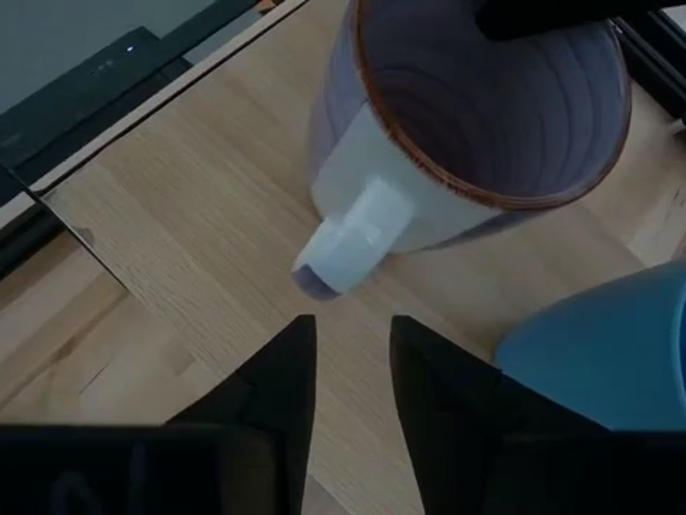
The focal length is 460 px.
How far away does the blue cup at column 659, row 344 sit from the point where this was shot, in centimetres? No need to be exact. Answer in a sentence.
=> Along the camera's viewing axis, the blue cup at column 659, row 344 is 12 cm out.
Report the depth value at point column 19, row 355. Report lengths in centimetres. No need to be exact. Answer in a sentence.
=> The range from the camera to point column 19, row 355 is 29 cm.
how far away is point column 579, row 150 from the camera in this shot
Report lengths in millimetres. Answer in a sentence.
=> The depth of point column 579, row 150 is 135 mm.
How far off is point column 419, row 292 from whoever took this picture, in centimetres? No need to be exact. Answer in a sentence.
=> Point column 419, row 292 is at a depth of 22 cm.
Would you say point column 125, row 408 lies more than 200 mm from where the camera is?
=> Yes.
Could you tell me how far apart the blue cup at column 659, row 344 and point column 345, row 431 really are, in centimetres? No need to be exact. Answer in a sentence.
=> In the real scene, the blue cup at column 659, row 344 and point column 345, row 431 are separated by 12 cm, point to point.
